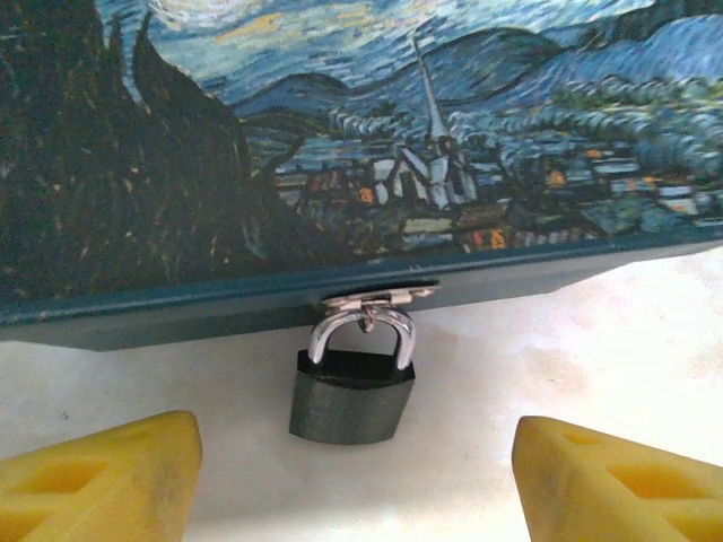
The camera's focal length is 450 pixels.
To aim at the painted blue tin located at (339,146), where should the TCP go, across and up or down? Tell me briefly.
=> I'd say 0.1 in to the left and 2.3 in up.
Distance of the padlock located at (353,390) from the gripper fingertips? Tell me briefly.
=> That's about 0.8 in.
what depth is the painted blue tin located at (339,146) at
Tell me briefly.
=> 3.1 in or so.
